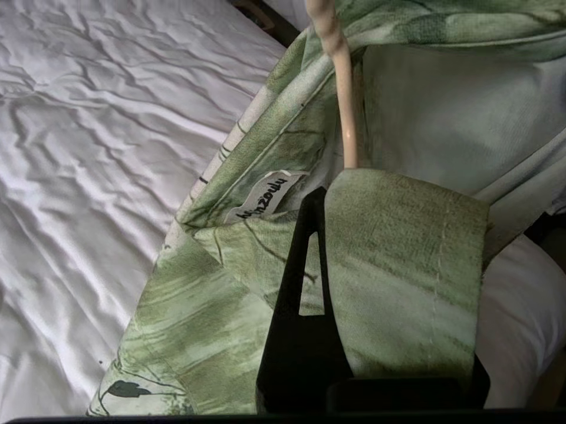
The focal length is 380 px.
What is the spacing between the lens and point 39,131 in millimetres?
523

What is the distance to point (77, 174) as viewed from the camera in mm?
499

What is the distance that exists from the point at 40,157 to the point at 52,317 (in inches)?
8.70

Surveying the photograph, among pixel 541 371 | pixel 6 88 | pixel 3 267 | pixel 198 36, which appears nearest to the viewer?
pixel 3 267

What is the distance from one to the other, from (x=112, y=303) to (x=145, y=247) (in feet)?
0.25

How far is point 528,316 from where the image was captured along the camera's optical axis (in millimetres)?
489

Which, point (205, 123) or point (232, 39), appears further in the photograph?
point (232, 39)

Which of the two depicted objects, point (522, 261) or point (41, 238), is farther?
point (522, 261)

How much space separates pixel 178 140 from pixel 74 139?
0.440 ft

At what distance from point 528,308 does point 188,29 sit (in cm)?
75.3

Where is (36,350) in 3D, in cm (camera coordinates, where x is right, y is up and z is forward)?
(-23.4, -13.2, 37.1)

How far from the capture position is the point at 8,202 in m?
0.46

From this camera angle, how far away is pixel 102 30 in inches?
27.35

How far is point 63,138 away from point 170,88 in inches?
7.27

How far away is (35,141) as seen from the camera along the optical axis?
0.51 meters

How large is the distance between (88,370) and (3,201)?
0.760 feet

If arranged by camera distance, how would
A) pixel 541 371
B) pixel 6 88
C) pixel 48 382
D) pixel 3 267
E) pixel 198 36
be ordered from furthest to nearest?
pixel 198 36, pixel 6 88, pixel 541 371, pixel 3 267, pixel 48 382

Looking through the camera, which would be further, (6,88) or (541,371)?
(6,88)

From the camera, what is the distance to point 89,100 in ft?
1.91

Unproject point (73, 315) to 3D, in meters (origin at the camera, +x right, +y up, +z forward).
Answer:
(-0.212, -0.106, 0.394)

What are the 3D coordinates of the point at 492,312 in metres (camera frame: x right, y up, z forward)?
(0.274, -0.132, 0.474)

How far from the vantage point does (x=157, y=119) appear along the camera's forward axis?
58.3cm

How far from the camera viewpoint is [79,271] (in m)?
0.42
